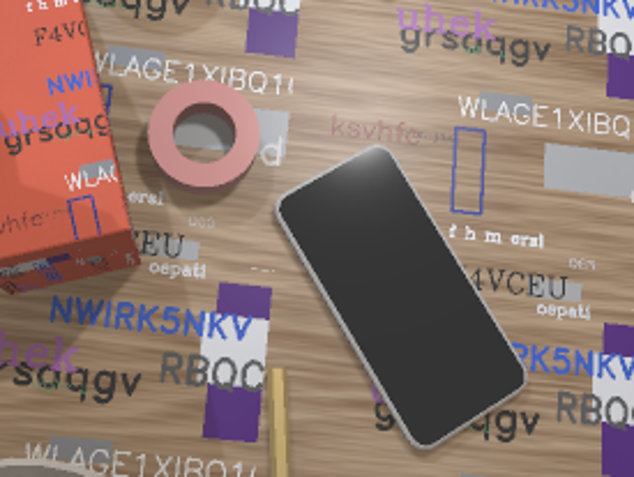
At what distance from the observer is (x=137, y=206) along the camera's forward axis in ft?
1.631

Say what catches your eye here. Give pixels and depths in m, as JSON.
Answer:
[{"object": "box", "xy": [21, 100], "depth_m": 0.400}]

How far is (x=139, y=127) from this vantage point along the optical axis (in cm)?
50.4

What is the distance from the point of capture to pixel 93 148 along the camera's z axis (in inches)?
15.77

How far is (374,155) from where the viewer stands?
50.9 centimetres
